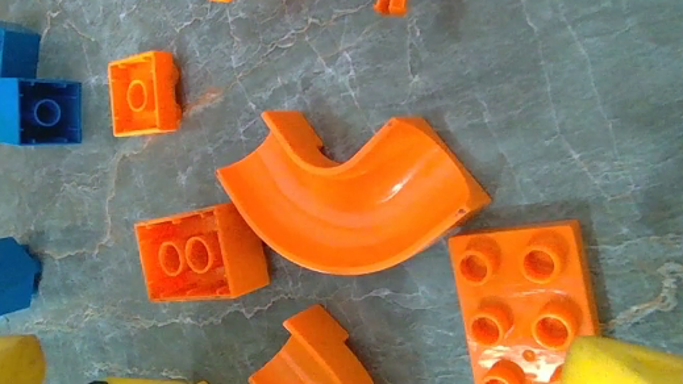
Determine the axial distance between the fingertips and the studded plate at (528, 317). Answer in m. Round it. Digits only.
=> 0.03
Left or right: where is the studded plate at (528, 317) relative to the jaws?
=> right
